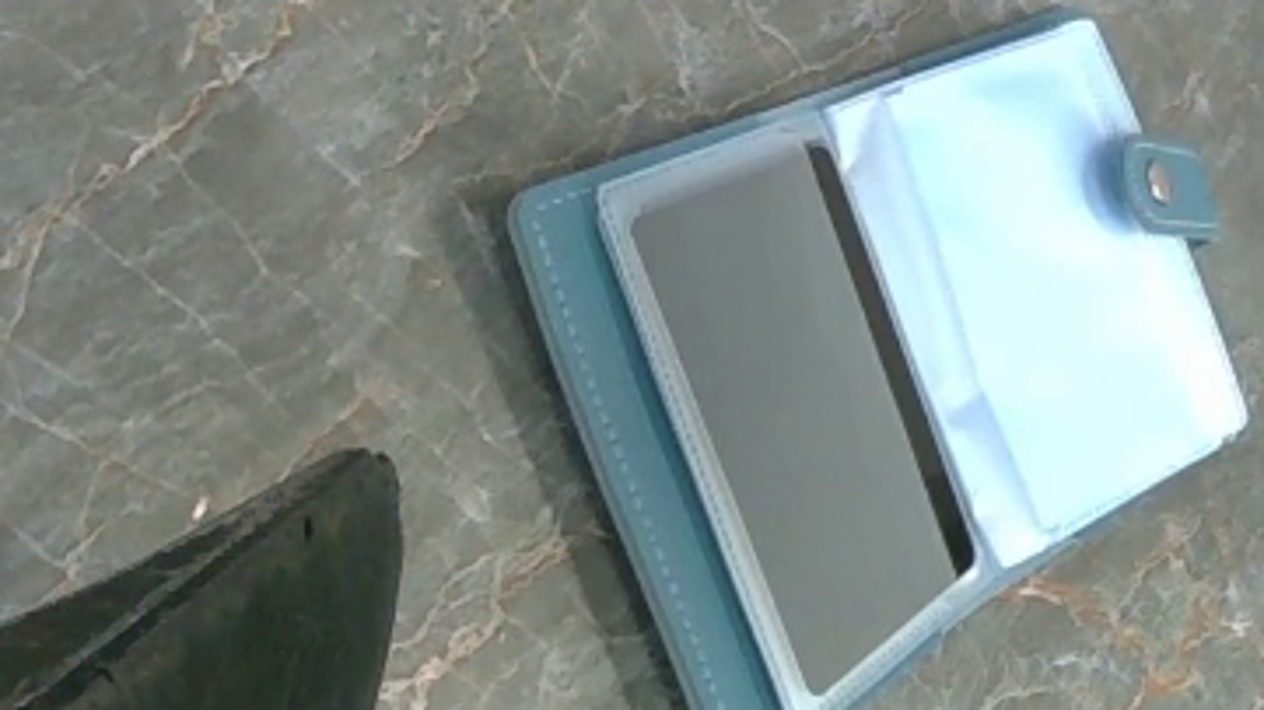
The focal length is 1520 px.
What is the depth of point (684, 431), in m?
0.244
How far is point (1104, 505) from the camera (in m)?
0.309
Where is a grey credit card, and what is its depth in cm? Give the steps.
Location: (758, 274)
Edge pixels: (728, 179), (882, 641)
Span in the image = sqrt((882 - 728)^2 + (641 - 179)^2) = 487 px
Actual span: about 8.5 cm
Distance = focal length * actual span / span in the image = 1520 * 8.5 / 487 = 26.5 cm
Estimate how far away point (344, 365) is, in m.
0.230
